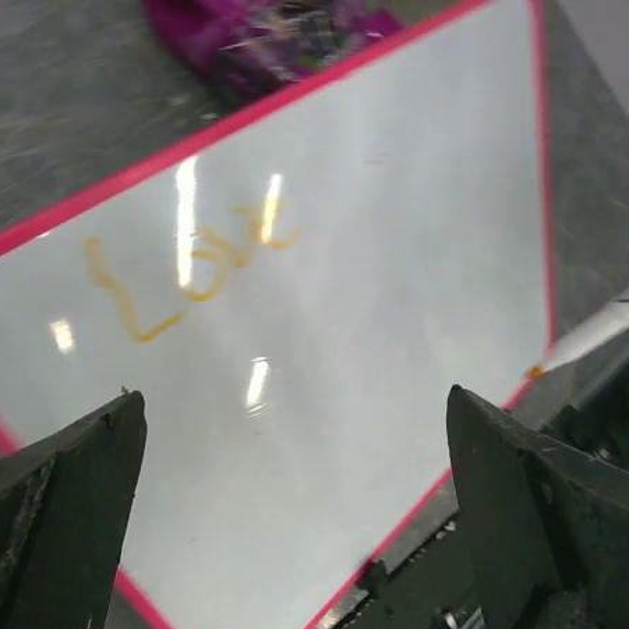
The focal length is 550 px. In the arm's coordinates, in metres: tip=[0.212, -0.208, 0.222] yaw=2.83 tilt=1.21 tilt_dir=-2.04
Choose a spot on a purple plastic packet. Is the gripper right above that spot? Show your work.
Purple plastic packet: at (253, 48)
Going straight down, the gripper lands at: (208, 445)
Error right in the image ≈ 0.027 m
Error up in the image ≈ 0.270 m
Image right, in the arm's axes = (cos(yaw), sin(yaw)) = (cos(2.83), sin(2.83)) = (-0.952, 0.307)
Image up, in the arm's axes = (-sin(yaw), cos(yaw)) = (-0.307, -0.952)
Move = error right × image right + error up × image up = 0.027 × (-0.952, 0.307) + 0.270 × (-0.307, -0.952) = (-0.109, -0.249) m
New position = tip + move = (0.212, -0.208) + (-0.109, -0.249) = (0.103, -0.457) m
Distance to move = √((-0.109)² + (-0.249)²) = 0.272 m
Lined up (within 0.02 m)? 0.272 ≥ 0.02, so no
